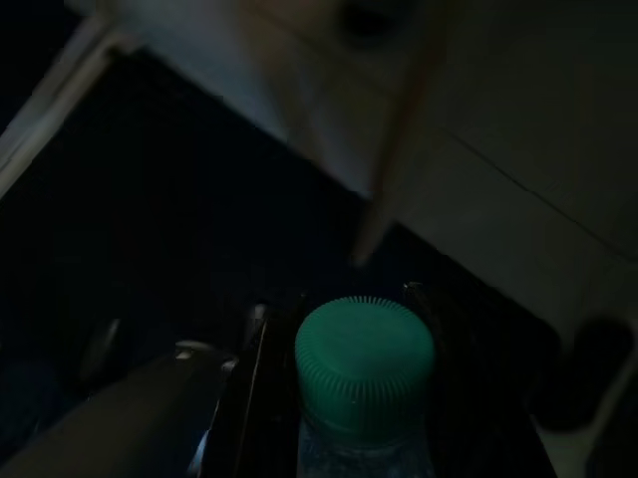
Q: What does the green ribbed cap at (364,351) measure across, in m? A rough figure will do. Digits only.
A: 0.02
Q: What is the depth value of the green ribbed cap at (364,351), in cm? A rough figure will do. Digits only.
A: 7
